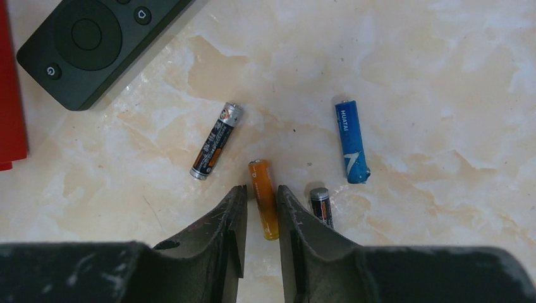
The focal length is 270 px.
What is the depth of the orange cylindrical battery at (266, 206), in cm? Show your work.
Actual span ≈ 4.4 cm
Edges: (257, 159), (273, 239)
Apparent span = √((273 - 257)² + (239 - 159)²) = 82 px
Depth = focal length · actual span / apparent span = 270 · 4.4 / 82 = 14.5 cm
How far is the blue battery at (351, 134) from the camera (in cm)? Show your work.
Actual span ≈ 4.2 cm
Edges: (346, 102), (360, 183)
Apparent span = √((360 - 346)² + (183 - 102)²) = 82 px
Depth = focal length · actual span / apparent span = 270 · 4.2 / 82 = 13.8 cm
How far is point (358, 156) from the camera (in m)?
0.139
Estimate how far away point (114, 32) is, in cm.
12.7
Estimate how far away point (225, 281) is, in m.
0.086
